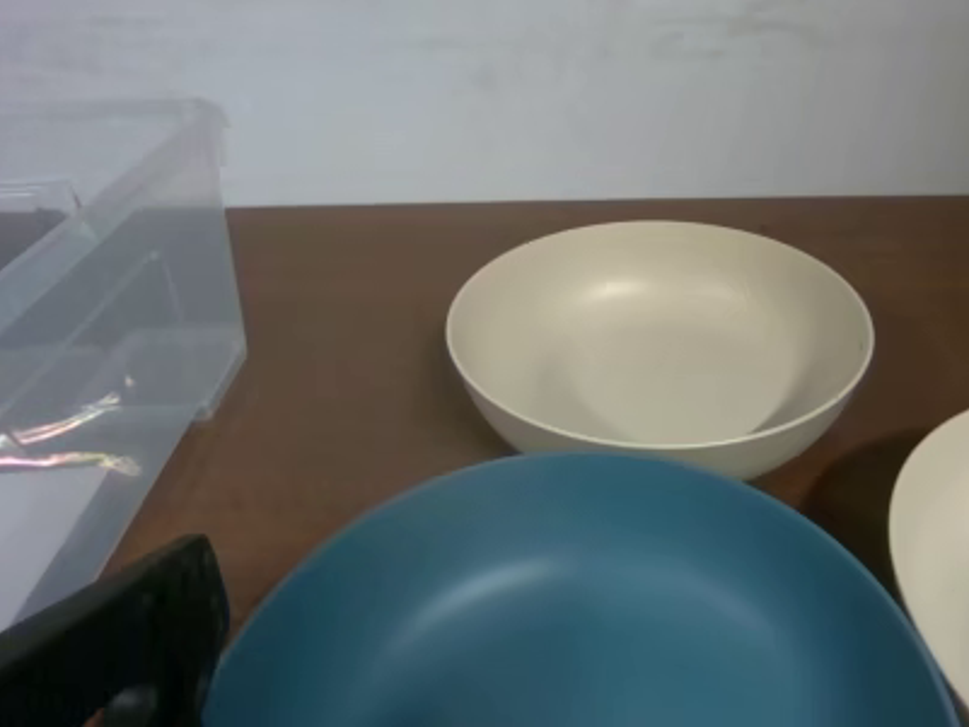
Pushing the container at (39,344) to the off-white bowl at (658,339) moves it, in depth from the camera, farther
With respect to the off-white bowl at (658,339), the container at (39,344) is positioned to the left in the frame.
